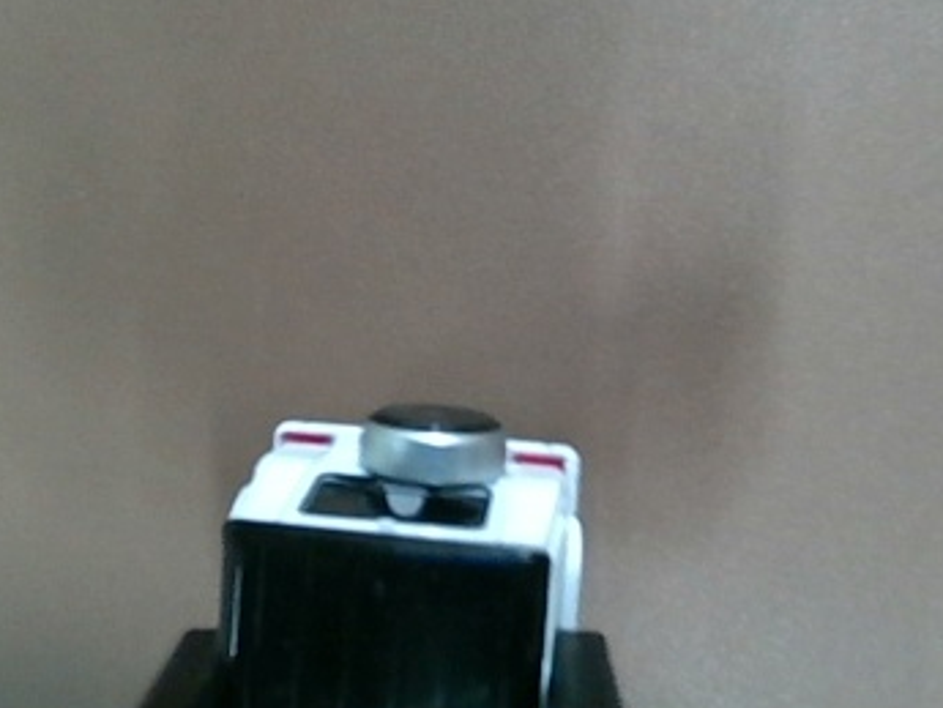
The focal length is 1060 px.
<question>Measure longest side of the small round knob located at x=416, y=444. Use centimetres.</question>
<answer>1.9</answer>
